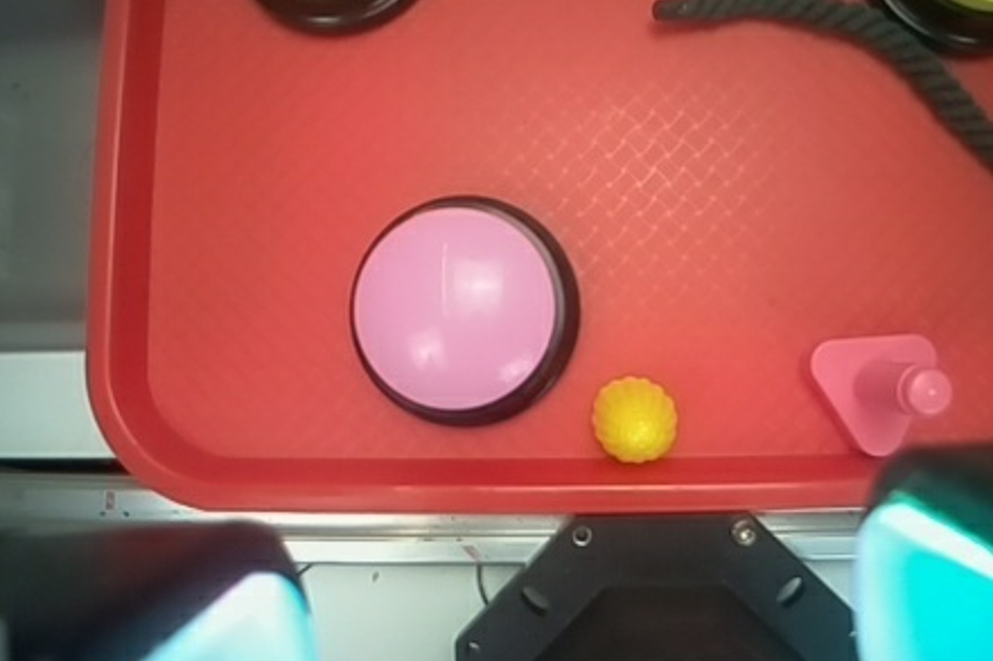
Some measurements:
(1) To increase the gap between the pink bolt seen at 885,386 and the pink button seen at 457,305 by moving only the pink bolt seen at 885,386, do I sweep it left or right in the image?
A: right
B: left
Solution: A
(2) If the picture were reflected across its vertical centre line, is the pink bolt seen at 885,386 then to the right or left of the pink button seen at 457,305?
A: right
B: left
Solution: B
